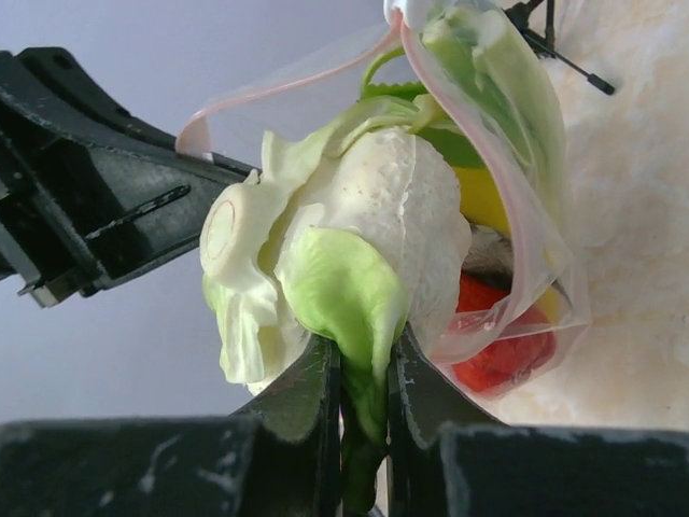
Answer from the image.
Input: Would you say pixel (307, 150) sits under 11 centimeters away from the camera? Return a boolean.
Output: False
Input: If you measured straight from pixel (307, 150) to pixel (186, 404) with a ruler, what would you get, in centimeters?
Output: 71.4 centimeters
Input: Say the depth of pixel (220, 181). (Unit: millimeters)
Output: 196 millimeters
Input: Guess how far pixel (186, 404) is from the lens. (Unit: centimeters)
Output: 76.3 centimeters
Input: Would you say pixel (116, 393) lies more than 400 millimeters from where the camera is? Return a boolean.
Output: True
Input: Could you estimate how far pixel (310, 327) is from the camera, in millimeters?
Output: 118 millimeters
